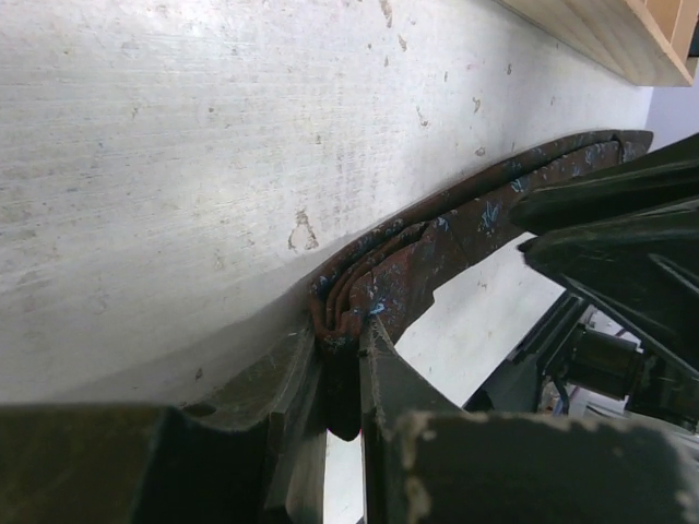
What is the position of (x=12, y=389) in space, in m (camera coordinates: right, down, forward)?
(-0.064, 0.024, 0.089)

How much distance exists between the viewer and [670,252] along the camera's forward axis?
5.76 inches

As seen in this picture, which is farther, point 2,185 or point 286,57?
point 286,57

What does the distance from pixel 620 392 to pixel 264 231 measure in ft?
1.459

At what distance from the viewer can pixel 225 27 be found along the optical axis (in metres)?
0.107

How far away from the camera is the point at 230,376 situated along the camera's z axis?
0.435 feet

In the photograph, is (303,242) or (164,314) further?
(303,242)

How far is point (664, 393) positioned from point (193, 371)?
0.441m

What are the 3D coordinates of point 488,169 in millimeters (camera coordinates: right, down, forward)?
(68, -45, 231)

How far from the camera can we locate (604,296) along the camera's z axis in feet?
0.531

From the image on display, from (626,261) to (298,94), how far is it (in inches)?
4.57

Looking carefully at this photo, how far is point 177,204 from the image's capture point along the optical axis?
0.108 metres

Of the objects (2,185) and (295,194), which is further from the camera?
(295,194)

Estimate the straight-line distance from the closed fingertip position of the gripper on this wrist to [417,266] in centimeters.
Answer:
4.0

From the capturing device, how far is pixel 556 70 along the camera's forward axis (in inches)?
11.27

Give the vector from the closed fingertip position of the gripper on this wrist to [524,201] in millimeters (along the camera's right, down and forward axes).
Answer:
(65, -40, 19)

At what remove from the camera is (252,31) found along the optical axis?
0.113m

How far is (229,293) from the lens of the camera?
0.126m

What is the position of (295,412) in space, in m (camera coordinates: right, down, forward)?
(-0.008, 0.023, 0.073)

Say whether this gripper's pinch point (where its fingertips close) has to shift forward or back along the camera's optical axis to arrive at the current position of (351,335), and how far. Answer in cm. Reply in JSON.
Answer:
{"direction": "back", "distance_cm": 2.0}

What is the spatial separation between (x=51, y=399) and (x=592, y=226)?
6.00 inches

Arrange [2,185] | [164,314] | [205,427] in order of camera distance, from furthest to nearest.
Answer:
[164,314], [2,185], [205,427]

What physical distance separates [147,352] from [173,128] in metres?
0.051

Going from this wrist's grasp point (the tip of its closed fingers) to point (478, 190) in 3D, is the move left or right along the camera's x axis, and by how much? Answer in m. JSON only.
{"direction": "right", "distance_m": 0.063}

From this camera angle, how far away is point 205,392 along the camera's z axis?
12.7cm

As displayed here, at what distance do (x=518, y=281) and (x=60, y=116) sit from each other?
0.949 feet

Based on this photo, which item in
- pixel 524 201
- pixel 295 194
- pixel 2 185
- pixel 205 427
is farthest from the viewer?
pixel 524 201
